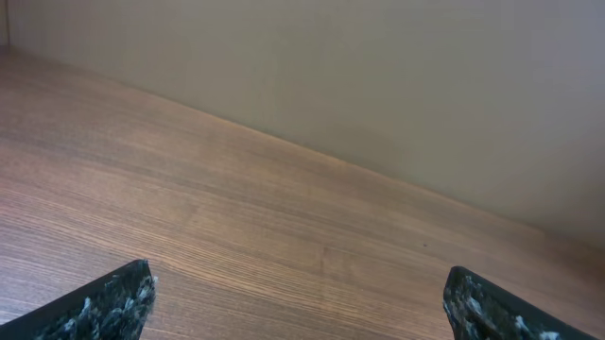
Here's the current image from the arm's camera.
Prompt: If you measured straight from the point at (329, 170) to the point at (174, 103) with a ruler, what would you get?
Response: The distance is about 13.0 inches.

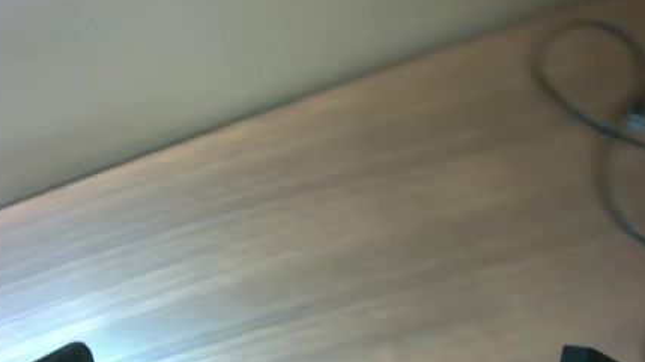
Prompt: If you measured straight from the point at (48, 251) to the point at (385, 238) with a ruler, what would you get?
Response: The distance is about 15.1 inches.

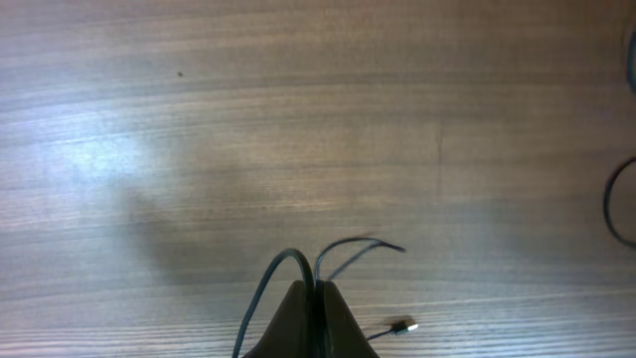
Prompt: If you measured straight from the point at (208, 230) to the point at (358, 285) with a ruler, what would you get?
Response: The distance is about 7.6 inches.

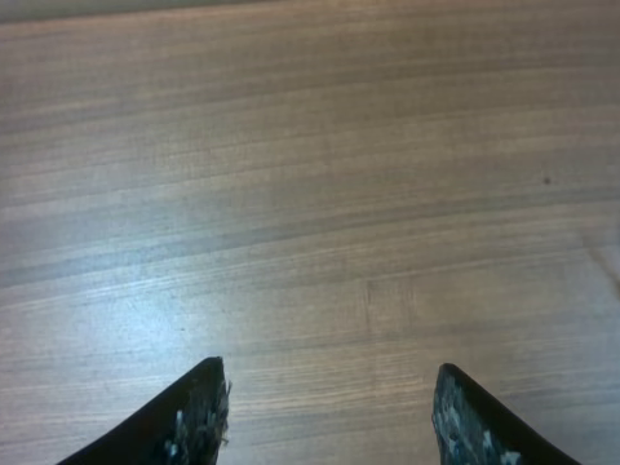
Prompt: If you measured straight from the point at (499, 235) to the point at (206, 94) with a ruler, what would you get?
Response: The distance is about 11.7 inches.

